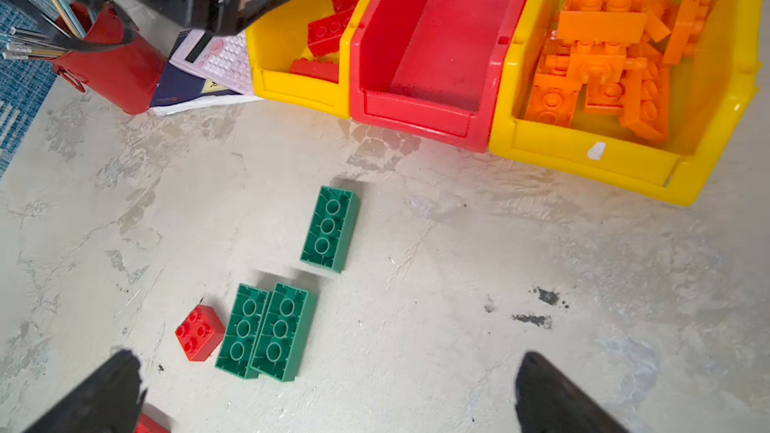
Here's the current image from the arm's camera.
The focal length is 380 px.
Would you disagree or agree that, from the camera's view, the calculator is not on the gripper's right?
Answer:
agree
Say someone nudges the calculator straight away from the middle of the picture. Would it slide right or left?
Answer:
left
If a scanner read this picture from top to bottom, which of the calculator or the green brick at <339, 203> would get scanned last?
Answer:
the green brick
